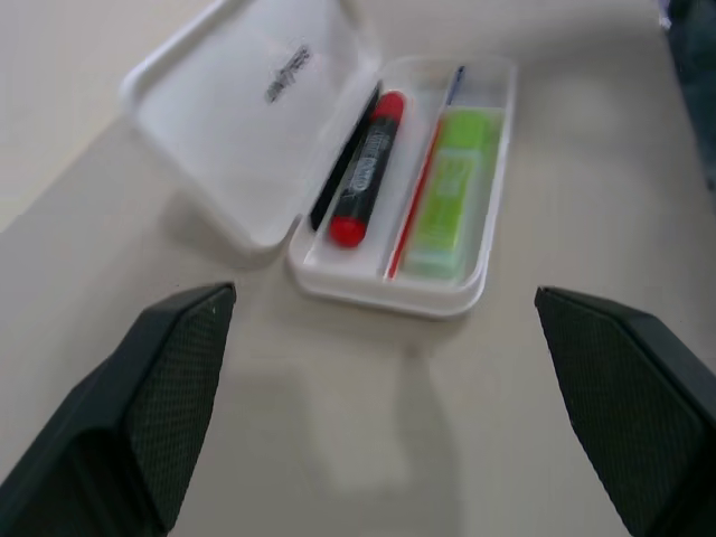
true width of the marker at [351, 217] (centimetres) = 2
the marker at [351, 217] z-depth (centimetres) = 21
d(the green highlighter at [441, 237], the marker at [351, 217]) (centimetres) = 4
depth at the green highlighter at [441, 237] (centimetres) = 19
